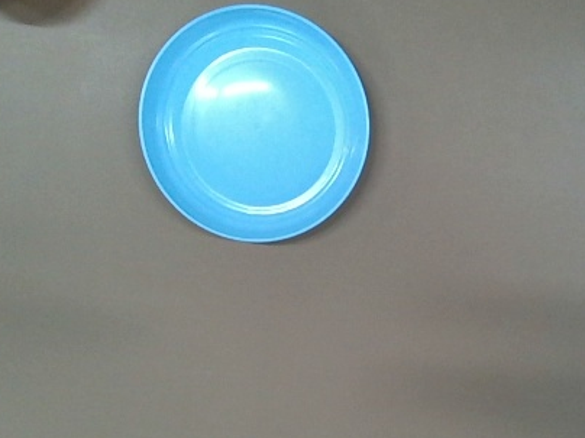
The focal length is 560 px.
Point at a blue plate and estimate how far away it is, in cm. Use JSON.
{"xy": [255, 123], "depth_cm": 49.4}
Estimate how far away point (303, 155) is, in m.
0.498
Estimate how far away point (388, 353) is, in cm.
54.4
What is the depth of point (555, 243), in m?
0.521
